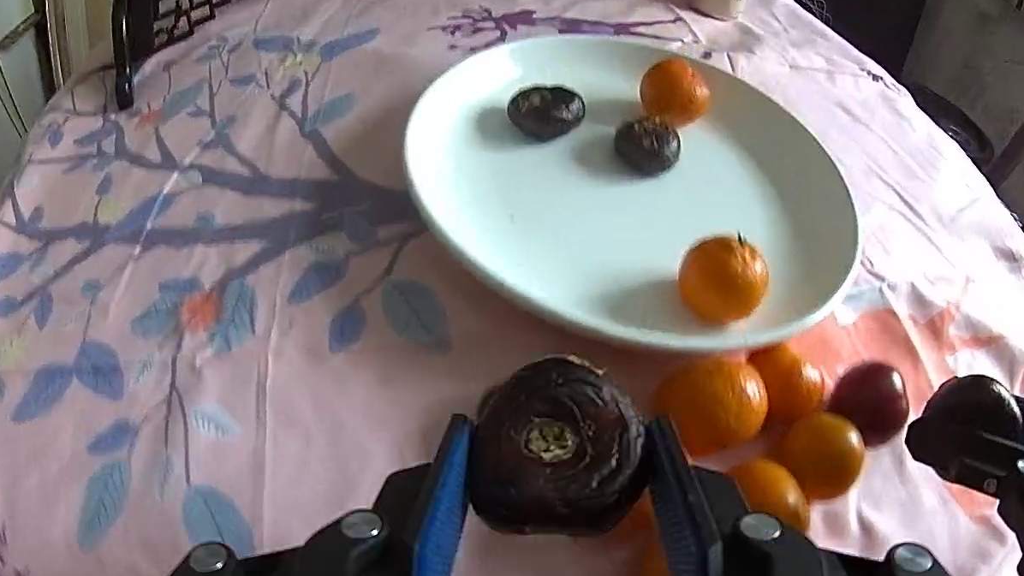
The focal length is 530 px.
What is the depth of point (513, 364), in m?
0.22
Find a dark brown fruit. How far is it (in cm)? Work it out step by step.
Position in the image: (556, 450)
Edge pixels: (472, 445), (641, 445)
Apparent size = 641 − 472 = 169 px
True size ≈ 3.6 cm
Depth = focal length × true size ÷ apparent size = 530 × 3.6 ÷ 169 = 11.3 cm
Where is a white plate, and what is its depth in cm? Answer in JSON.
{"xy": [574, 238], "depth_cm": 26.0}
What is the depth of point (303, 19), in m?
0.40
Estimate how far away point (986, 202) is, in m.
0.34
